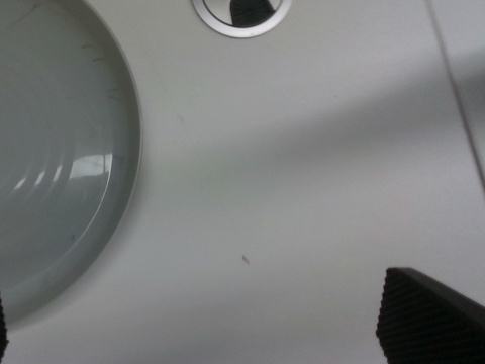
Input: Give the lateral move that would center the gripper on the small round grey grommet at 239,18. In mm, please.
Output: right by 26 millimeters
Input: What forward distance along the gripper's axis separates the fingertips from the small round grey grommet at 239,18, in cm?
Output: approx. 16.1 centimeters
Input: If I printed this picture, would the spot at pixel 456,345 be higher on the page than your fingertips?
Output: no
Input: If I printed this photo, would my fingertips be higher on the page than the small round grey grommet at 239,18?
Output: no
